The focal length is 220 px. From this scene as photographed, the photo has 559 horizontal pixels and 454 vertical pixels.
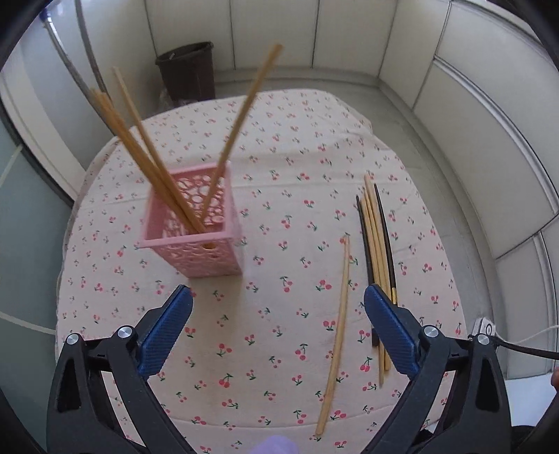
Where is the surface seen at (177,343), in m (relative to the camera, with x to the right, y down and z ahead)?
(-0.110, 0.125, 0.189)

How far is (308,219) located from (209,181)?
130mm

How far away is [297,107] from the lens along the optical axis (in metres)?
0.375

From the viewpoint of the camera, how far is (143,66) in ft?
1.994

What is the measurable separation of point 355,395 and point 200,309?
0.629 feet

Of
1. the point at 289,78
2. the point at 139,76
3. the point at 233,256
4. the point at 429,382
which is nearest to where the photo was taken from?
the point at 429,382

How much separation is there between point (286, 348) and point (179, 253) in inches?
5.44

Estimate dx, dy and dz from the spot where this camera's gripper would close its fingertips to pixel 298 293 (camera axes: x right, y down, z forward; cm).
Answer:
(2.1, 3.5, 9.1)

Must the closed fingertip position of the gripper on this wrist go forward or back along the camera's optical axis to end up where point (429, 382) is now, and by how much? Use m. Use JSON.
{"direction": "back", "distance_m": 0.092}

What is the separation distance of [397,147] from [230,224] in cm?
84.9

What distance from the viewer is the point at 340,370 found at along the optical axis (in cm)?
18.1

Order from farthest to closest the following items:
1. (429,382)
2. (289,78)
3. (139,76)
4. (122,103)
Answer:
1. (289,78)
2. (139,76)
3. (122,103)
4. (429,382)

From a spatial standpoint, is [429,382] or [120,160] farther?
[120,160]

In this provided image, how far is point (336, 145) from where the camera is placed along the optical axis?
1.053 ft

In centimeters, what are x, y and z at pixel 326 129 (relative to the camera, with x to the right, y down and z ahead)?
(8.2, -17.0, 34.0)

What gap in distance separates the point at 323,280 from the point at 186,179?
17.5 centimetres

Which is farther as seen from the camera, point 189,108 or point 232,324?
point 189,108

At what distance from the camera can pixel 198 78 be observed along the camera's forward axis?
0.678 m

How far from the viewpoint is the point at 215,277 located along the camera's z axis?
0.743 feet

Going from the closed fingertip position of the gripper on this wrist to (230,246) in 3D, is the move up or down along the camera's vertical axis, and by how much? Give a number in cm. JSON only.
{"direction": "up", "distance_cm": 2.1}

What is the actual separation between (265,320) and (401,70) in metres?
1.185

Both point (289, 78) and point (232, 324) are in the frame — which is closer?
point (232, 324)

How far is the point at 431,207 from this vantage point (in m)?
0.603

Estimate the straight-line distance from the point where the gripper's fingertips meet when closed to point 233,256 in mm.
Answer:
58

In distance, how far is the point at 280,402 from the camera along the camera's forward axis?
16.5 centimetres

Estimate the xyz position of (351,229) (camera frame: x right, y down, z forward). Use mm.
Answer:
(89, 2, 258)

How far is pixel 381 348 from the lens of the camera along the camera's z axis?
0.621 ft
